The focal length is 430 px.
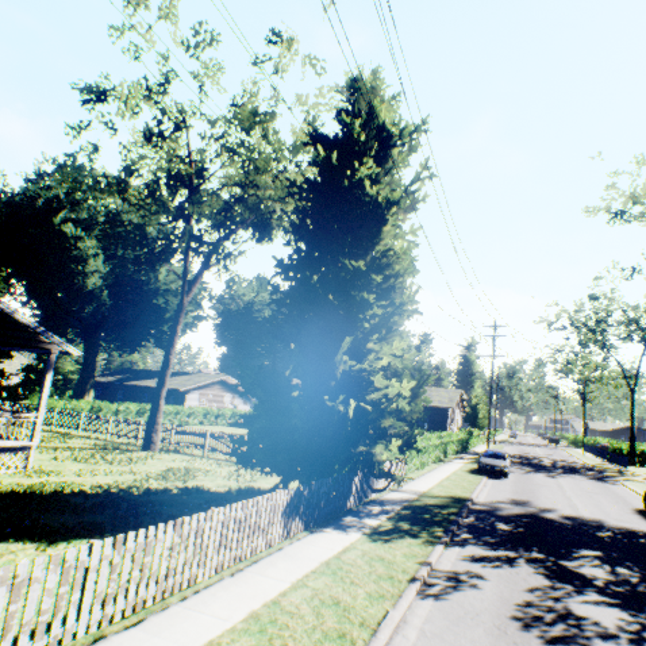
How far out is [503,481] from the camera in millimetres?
24747

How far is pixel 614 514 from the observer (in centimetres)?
1760

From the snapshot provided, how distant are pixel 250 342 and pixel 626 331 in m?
48.7

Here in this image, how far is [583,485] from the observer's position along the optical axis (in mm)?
26016

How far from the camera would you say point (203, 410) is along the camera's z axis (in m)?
46.3

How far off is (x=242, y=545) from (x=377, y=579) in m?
2.90

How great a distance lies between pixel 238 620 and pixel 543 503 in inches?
678

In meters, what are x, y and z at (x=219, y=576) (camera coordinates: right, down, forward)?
(-1.90, 4.75, 8.10)

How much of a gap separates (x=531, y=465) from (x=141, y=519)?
3488 cm

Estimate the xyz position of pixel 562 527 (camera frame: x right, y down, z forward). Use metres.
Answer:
(8.56, 7.30, 14.38)

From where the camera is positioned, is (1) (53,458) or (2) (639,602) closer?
(2) (639,602)

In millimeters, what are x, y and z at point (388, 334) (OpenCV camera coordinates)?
(2430, 434, 15491)

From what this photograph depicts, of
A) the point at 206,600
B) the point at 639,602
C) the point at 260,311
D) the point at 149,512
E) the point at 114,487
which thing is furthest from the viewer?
the point at 260,311

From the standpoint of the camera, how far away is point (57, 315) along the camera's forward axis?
52552 mm

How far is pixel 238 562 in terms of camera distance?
29.9 feet

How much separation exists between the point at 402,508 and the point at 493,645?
8.64 m

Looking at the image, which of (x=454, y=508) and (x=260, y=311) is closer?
(x=454, y=508)

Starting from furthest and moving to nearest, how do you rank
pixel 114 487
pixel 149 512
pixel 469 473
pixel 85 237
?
1. pixel 85 237
2. pixel 469 473
3. pixel 114 487
4. pixel 149 512

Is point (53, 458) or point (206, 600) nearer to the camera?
point (206, 600)

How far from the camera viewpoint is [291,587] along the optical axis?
783 centimetres

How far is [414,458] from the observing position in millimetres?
24007

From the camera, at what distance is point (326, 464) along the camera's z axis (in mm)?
13604

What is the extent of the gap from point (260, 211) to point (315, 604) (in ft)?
79.8
